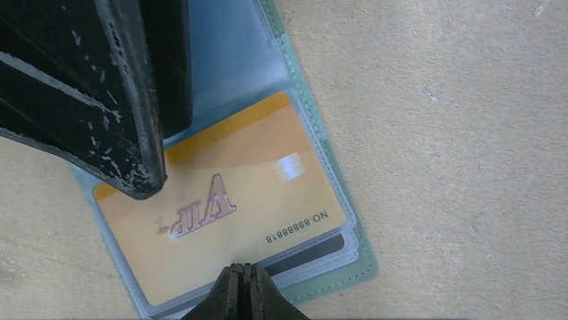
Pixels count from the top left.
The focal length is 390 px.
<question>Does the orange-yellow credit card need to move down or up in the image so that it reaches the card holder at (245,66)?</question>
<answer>up</answer>
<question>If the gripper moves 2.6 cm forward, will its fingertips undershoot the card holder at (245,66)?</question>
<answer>yes</answer>
